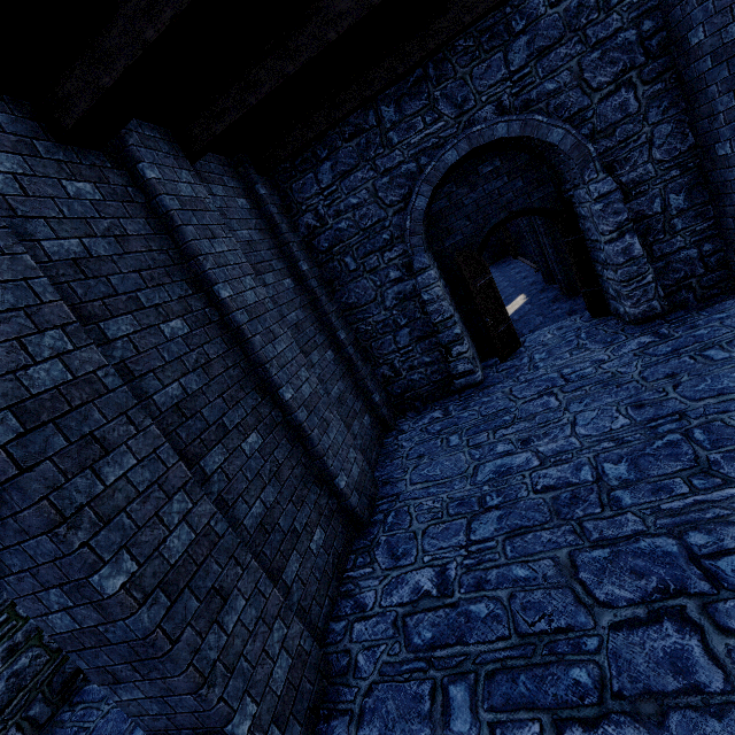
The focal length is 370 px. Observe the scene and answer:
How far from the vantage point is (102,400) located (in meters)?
2.72

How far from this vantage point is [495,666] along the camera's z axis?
3.00 m

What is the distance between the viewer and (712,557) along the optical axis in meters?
2.94

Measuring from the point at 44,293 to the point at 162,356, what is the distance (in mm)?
1082

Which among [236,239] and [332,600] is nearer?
[332,600]

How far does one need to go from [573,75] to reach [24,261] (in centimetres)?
743

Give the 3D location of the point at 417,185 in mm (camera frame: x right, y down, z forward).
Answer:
(897, -3268, 6598)

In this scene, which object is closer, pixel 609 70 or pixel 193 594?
pixel 193 594

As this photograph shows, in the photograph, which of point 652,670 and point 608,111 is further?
point 608,111

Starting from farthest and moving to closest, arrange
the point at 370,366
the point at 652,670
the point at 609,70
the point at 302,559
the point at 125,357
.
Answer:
the point at 370,366 > the point at 609,70 > the point at 302,559 > the point at 125,357 > the point at 652,670

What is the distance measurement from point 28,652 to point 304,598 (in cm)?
442

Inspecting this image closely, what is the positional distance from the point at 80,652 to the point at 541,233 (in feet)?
37.4

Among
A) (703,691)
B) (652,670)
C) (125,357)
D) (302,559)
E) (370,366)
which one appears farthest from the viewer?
(370,366)

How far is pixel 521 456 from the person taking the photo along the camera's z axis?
5.14 metres

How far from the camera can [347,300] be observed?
7.71 m

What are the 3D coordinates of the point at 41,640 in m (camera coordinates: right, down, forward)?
(-4.67, 3.91, 5.27)

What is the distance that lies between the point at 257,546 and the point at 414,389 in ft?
16.7

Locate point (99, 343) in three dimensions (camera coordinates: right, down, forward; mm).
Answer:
(-2240, -197, 3070)

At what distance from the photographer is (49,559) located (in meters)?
2.30

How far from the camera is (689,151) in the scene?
18.8 ft

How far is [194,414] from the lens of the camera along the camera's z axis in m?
3.66

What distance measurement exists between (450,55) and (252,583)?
778 cm

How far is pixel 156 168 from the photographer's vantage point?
428 centimetres
